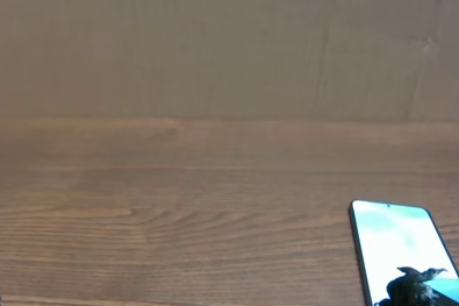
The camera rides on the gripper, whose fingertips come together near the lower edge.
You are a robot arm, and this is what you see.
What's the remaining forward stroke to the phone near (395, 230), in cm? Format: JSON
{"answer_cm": 22.5}
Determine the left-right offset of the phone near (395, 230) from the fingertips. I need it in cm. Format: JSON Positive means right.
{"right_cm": 20.2}
